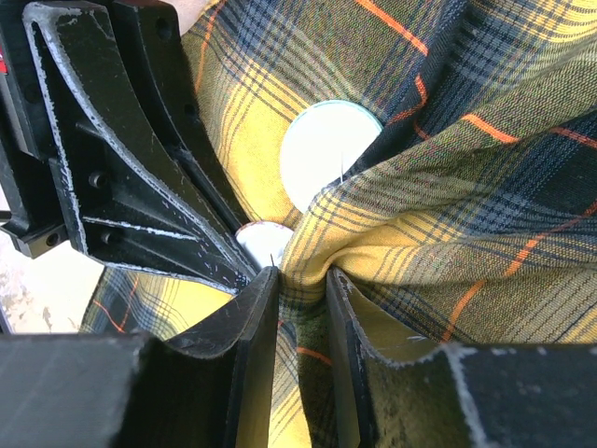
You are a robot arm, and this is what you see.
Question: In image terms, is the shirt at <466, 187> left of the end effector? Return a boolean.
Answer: False

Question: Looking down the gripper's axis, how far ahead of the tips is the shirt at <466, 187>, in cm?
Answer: About 1.8 cm.

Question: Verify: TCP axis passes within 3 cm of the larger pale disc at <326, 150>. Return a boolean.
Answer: False

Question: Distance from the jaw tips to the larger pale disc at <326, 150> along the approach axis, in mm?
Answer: About 28 mm.

